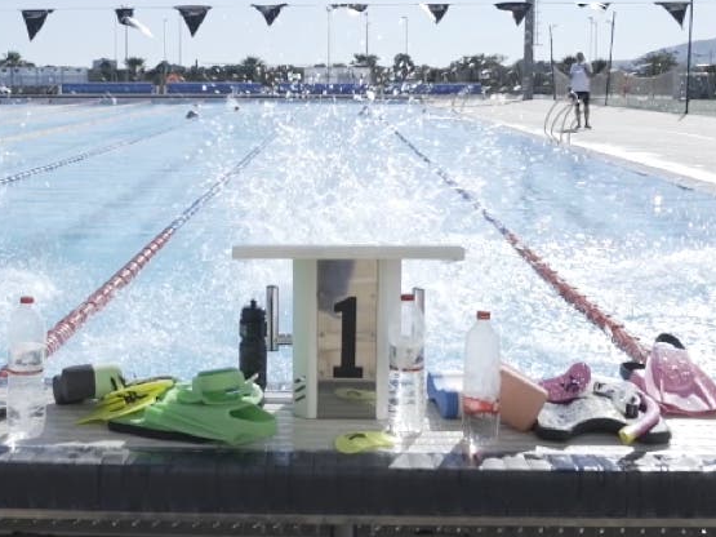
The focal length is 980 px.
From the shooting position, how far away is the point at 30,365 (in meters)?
2.67

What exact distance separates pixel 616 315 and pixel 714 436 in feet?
9.51

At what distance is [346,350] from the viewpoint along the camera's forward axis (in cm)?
275

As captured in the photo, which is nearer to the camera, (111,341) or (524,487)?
(524,487)

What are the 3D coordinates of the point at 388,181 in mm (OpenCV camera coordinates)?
(393, -1103, 12380)

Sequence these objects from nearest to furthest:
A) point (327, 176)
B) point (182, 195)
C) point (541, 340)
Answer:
point (541, 340) < point (182, 195) < point (327, 176)

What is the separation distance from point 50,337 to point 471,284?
2.59m

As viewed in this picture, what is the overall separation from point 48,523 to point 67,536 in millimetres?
158

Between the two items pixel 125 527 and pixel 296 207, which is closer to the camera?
pixel 125 527

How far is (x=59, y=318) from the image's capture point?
551cm

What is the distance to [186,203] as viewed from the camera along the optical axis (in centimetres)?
993

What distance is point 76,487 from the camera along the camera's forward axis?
95.0 inches

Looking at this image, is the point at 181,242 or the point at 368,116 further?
the point at 368,116

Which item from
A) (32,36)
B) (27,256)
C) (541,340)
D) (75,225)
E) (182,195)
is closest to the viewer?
(541,340)

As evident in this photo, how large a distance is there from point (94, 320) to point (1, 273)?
142 centimetres

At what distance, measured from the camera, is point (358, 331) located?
2723 millimetres

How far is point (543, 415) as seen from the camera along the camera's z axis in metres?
2.69

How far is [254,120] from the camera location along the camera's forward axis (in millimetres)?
26491

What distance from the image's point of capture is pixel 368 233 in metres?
8.29

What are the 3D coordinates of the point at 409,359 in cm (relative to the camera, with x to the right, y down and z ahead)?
(14, 24, 268)

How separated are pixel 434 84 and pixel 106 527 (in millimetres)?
55693

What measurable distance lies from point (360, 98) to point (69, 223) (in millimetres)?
39873

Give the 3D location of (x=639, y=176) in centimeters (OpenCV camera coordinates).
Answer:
(342, -112, 1186)
